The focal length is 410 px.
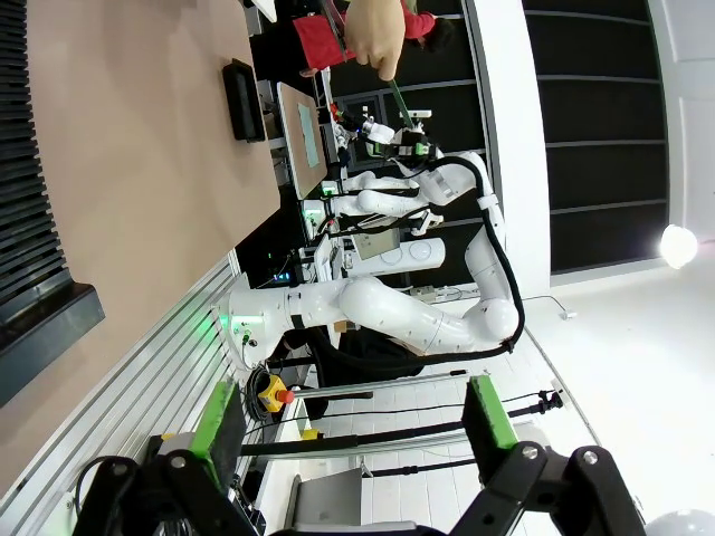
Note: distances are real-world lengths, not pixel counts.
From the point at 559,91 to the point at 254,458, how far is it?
5.194m

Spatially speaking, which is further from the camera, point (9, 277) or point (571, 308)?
point (571, 308)

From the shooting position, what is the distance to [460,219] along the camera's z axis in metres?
5.035

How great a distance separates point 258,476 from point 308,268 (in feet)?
4.587

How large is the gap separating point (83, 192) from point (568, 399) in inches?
141.49

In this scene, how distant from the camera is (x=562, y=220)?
16.056 feet

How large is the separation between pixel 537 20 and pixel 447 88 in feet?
5.092

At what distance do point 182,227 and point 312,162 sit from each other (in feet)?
6.388

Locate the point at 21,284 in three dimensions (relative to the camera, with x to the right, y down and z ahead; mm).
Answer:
(-239, 7, 219)

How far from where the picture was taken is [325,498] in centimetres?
100.1

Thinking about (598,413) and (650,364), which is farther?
(650,364)

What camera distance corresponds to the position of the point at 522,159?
4418 millimetres

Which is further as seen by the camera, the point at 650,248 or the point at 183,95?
the point at 650,248

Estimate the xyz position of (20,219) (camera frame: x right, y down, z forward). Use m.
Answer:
(-0.248, -0.040, 0.223)

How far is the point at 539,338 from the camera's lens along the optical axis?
403.9 cm

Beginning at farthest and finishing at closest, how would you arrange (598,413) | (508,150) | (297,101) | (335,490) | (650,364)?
(508,150) > (650,364) > (598,413) > (297,101) > (335,490)

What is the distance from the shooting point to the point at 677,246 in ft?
7.719

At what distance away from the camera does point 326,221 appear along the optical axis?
2.157m

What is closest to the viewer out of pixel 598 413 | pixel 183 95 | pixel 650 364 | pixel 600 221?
pixel 183 95

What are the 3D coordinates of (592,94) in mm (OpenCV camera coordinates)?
(3069, -2341, 4282)

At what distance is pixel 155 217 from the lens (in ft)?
1.535

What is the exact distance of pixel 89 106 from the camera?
336mm

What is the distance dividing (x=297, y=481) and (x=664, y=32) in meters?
6.391
